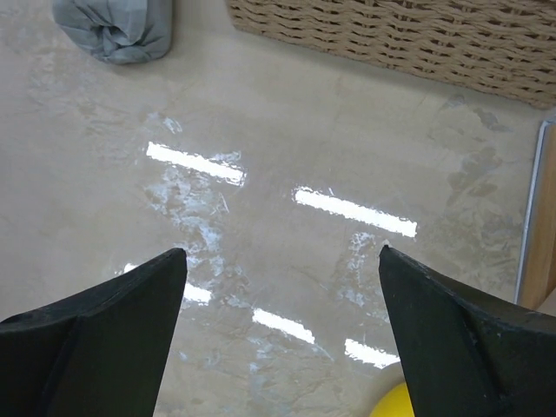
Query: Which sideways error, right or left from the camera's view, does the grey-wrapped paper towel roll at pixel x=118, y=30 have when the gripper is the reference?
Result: Left
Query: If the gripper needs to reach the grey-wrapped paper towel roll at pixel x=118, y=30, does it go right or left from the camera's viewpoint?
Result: Left
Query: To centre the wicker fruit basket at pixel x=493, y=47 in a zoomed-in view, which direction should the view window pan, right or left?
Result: Right
